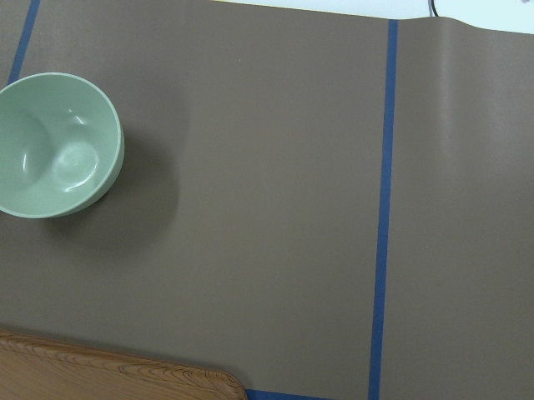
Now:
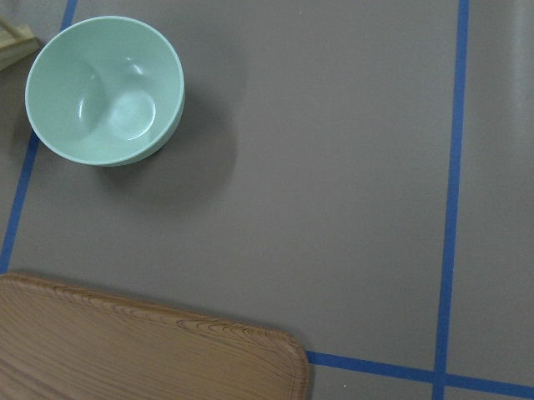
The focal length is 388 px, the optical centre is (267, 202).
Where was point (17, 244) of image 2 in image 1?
out of view
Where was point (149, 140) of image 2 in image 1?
[93, 188]
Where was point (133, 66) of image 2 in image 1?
[75, 117]
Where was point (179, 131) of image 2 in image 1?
[122, 177]
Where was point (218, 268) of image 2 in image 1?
[159, 311]
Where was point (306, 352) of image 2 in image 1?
[245, 391]
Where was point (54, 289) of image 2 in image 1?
out of view
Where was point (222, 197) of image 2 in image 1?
[163, 241]
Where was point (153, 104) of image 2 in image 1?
[95, 153]
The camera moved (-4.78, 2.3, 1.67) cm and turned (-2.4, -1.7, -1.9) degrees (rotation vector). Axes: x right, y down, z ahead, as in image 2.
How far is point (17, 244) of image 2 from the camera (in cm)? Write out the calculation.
Match in image 1: out of view, so can't triangulate
Depth ≈ 35.8 cm
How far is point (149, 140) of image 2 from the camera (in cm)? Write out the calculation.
Match in image 1: (93, 188)
Lens distortion: small
Corrected for the turn = (93, 188) rotated by (2.4, 1.7, 1.9) degrees = (107, 166)
Parallax in x = 107 − 149 = -42 px
Pixels from centre = 107 − 267 = -160 px
Depth = (focal length × move right − pixels from centre × move ahead) / parallax = (388 × (-4.78) − (-160) × 1.67) / (-42) = (-1854.64 − (-267.2)) / (-42) = -1587.44 / (-42) = 37.8 cm
